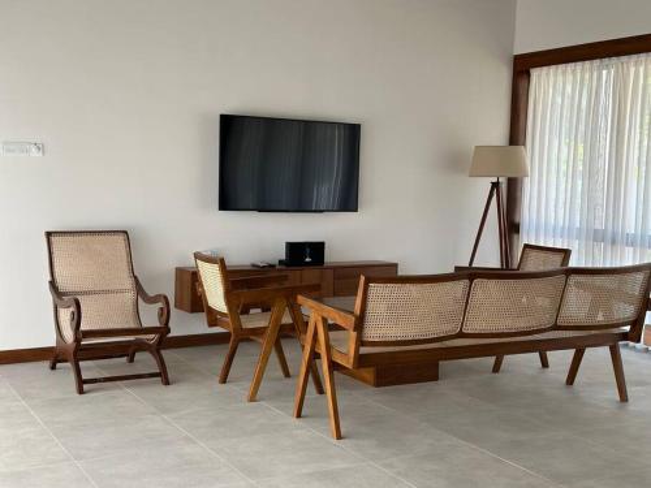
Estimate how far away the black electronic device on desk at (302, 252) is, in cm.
700.0
